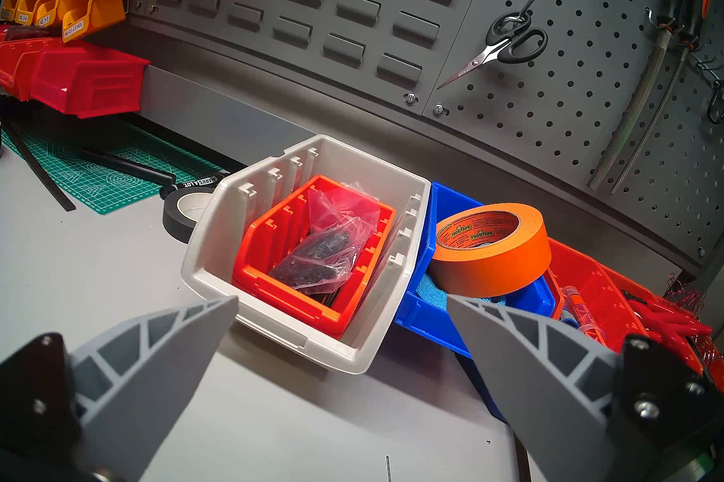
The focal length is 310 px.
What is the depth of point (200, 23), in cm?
41.2
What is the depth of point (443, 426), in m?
0.271
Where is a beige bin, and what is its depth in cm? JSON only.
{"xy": [294, 326], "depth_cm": 21.2}
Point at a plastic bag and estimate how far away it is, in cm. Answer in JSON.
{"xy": [325, 242], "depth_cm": 30.5}
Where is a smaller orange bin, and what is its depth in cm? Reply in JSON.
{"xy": [276, 256], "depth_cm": 28.5}
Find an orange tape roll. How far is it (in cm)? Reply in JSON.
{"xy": [494, 251], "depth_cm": 23.7}
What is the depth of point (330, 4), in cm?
35.9
